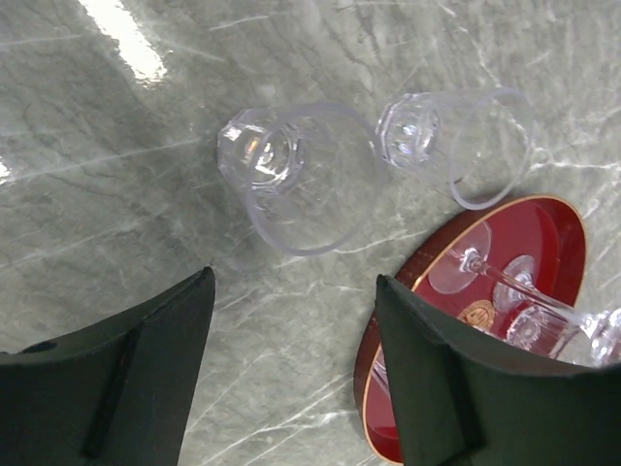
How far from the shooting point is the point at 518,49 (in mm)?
279

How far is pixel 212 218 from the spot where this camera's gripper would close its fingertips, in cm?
8.5

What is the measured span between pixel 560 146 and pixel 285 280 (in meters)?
0.29

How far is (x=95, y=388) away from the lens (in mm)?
69

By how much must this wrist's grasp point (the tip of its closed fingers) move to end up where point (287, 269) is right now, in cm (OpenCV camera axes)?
(-0.8, 0.5, 10.3)

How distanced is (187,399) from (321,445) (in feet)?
0.90

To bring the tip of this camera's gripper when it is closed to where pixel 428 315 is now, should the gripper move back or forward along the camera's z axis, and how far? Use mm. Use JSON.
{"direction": "back", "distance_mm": 50}

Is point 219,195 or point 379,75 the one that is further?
point 379,75

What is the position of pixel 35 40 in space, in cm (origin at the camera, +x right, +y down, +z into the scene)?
(-10.9, -7.8, 15.0)

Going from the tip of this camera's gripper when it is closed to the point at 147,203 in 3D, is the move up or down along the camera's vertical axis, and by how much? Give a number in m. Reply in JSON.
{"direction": "up", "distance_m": 0.034}

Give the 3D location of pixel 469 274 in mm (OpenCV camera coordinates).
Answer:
(145, 35, 343)

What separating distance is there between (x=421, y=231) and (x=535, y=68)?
0.15 metres

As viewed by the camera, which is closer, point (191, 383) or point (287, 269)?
point (191, 383)

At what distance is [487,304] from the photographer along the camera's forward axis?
38.6cm

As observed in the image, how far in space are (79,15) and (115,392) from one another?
15.5 cm

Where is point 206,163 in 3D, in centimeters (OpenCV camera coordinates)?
(-5.5, -3.8, 20.1)

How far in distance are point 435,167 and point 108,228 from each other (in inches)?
8.66

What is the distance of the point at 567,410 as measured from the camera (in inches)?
1.69

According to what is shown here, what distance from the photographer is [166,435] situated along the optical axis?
0.334ft

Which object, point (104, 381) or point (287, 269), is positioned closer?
point (104, 381)

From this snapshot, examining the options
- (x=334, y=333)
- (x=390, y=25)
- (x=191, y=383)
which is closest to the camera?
(x=191, y=383)

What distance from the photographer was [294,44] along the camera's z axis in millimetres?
199

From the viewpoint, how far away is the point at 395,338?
0.11m

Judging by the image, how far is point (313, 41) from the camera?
20.4 cm

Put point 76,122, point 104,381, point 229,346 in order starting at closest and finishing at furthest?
point 104,381, point 76,122, point 229,346

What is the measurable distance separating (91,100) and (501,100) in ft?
0.91

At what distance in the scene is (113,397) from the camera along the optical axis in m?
0.07
